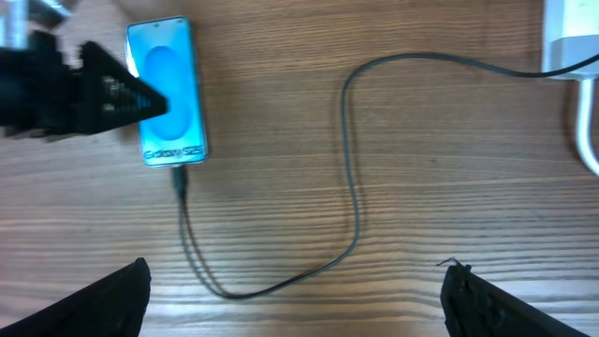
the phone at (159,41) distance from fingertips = 0.297 metres
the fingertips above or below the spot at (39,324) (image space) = above
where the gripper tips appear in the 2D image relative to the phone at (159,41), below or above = below
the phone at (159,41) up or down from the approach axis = up
